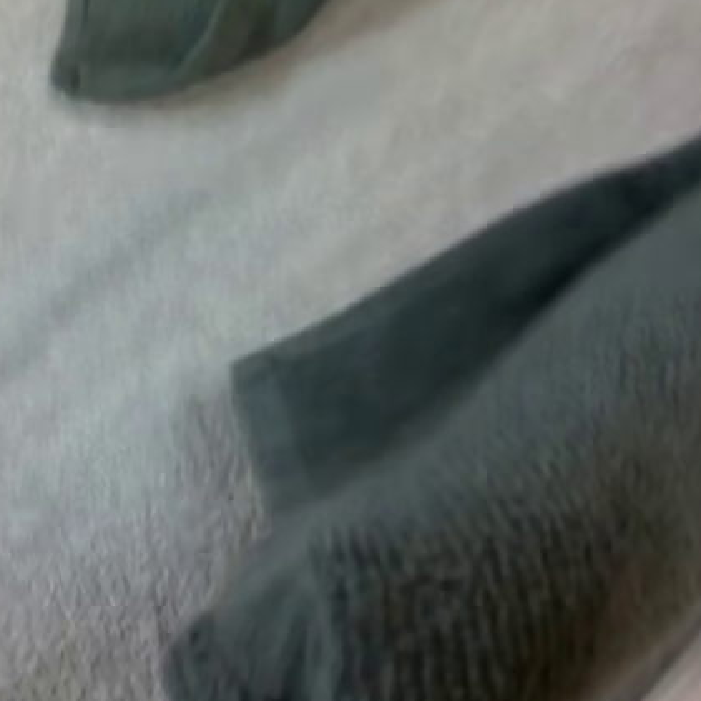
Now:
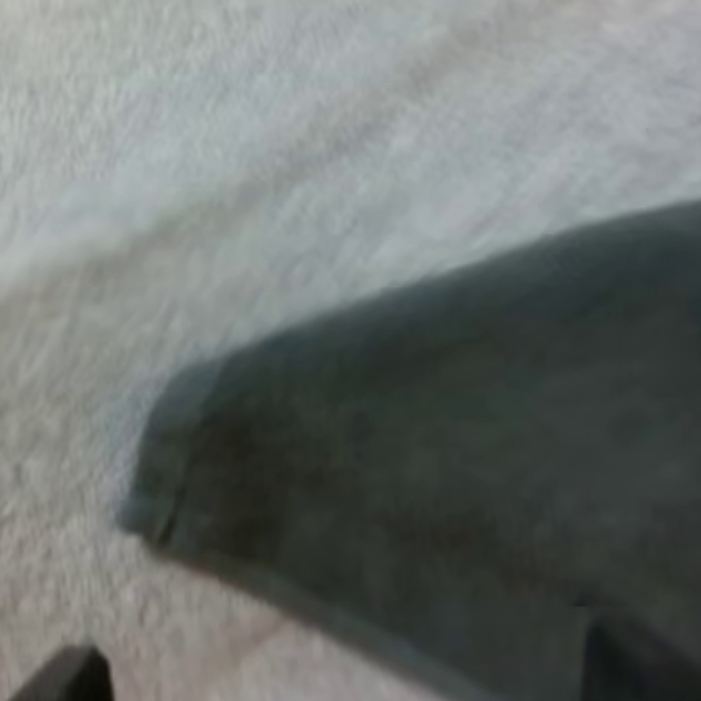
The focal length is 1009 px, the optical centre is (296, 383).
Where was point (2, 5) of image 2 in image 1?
out of view
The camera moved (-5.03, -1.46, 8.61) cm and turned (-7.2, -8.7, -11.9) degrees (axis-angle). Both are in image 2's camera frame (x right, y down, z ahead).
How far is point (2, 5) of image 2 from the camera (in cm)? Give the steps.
Match in image 1: out of view, so can't triangulate
Estimated depth ≈ 26.9 cm
